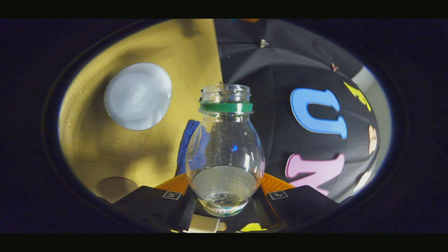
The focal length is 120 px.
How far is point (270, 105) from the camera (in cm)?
53.5
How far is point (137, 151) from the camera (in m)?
0.138
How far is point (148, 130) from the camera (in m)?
0.158
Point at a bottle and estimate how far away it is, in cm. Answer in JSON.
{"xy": [224, 158], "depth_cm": 7.9}
